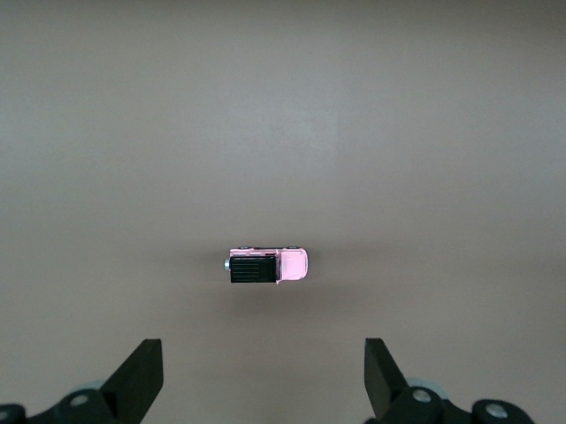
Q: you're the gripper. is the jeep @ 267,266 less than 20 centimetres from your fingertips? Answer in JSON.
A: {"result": false}
